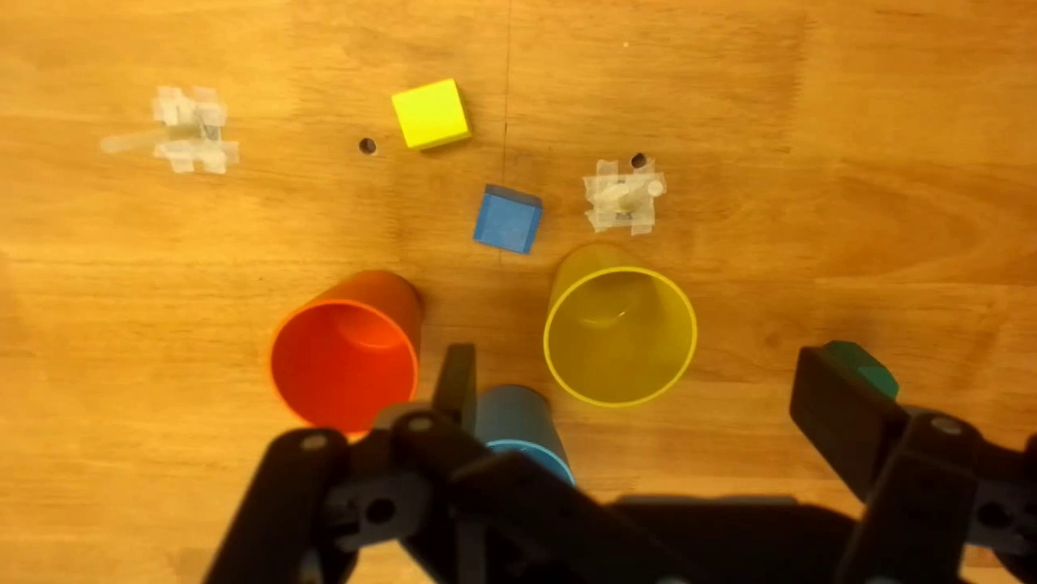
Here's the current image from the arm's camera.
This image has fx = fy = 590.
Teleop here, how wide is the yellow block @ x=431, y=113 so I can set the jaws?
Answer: roughly 35 millimetres
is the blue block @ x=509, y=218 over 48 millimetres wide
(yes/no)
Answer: No
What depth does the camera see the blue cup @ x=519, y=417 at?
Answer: The depth is 355 millimetres.
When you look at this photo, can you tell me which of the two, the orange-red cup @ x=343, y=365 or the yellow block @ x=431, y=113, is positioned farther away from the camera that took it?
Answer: The orange-red cup, I'd say.
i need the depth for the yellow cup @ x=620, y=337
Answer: Maybe 371 millimetres.
